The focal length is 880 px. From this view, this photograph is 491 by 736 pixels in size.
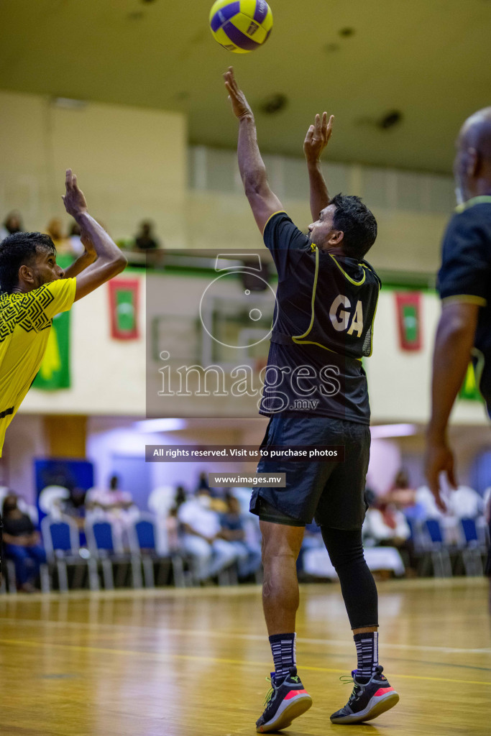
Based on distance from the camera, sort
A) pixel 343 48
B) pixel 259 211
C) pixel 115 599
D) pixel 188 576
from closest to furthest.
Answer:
pixel 259 211, pixel 115 599, pixel 188 576, pixel 343 48

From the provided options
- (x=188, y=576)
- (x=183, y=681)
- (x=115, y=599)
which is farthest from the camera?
(x=188, y=576)

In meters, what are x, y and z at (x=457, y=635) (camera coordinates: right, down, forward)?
(1.59, 2.01, 6.60)

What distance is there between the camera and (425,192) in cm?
2347

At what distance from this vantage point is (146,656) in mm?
5332

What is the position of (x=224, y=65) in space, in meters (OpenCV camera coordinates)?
(-0.43, -6.23, 18.09)

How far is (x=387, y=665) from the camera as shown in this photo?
16.1 feet

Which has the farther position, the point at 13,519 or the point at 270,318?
the point at 270,318

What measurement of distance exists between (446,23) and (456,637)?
13710mm

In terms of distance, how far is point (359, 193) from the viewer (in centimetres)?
2291

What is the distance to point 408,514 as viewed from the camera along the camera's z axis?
17.2 metres

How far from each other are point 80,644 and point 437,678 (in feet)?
8.91

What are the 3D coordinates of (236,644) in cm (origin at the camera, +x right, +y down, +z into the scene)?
(-6, 192, 609)

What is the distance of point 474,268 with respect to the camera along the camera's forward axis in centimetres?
241

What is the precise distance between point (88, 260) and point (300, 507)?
167 cm

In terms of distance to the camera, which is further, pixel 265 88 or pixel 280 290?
pixel 265 88

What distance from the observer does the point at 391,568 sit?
15961mm

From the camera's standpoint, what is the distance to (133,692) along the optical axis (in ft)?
13.0

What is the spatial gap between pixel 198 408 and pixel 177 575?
294 cm

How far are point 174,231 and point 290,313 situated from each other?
15.1 meters

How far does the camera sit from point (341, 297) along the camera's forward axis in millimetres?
3410

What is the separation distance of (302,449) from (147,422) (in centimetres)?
1548

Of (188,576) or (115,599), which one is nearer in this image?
(115,599)
